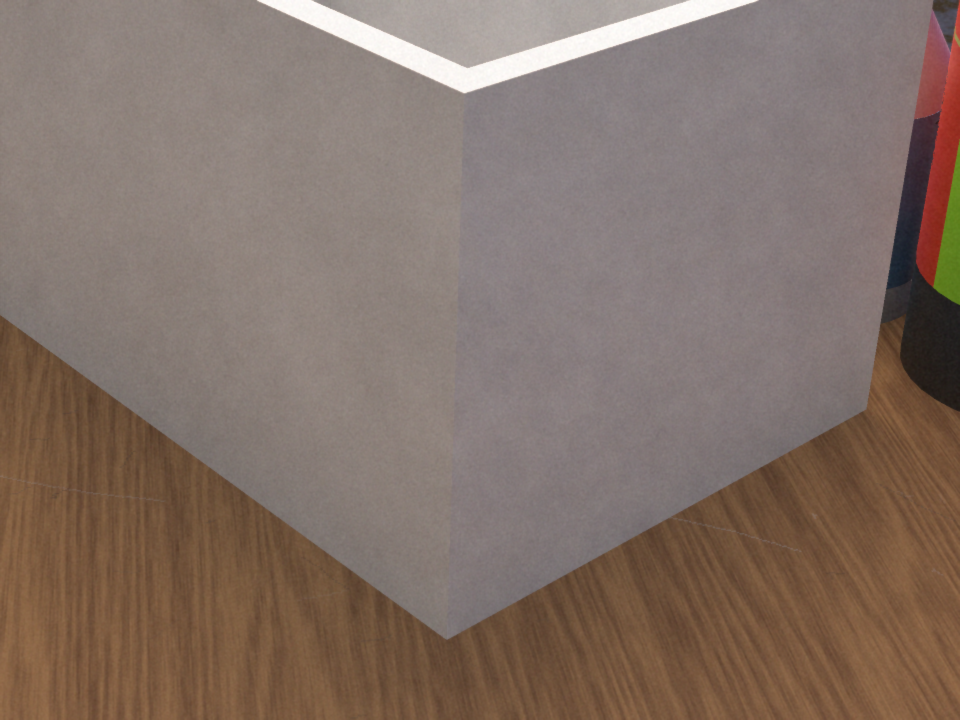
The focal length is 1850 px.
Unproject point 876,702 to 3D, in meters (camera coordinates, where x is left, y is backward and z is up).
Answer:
(-0.112, -0.522, -0.096)

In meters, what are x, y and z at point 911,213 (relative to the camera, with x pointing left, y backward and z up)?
(-0.161, -0.694, 0.055)

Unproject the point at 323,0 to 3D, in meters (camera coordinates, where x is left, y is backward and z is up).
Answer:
(0.067, -0.793, 0.154)

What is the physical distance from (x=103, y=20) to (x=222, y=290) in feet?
0.298

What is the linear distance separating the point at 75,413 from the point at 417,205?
0.207 meters

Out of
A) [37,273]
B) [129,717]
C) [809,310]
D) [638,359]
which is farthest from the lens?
[37,273]

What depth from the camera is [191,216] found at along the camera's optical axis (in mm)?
569

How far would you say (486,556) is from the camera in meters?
0.537

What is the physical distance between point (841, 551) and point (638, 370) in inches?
3.68

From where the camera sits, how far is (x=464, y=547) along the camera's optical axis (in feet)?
1.731

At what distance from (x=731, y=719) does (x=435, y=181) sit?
171 mm

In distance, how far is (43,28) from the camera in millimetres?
600

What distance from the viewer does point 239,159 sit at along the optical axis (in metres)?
0.539

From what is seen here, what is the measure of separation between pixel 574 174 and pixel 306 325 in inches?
3.81

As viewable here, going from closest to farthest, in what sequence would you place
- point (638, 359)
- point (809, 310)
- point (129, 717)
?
1. point (129, 717)
2. point (638, 359)
3. point (809, 310)

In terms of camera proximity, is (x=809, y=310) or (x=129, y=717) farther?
(x=809, y=310)

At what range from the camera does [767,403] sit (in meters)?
0.611

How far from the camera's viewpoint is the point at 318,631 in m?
0.541

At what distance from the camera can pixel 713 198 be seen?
1.784ft

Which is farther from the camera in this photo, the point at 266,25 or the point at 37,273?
the point at 37,273

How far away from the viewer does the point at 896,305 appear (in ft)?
2.343

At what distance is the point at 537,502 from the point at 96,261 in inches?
7.22
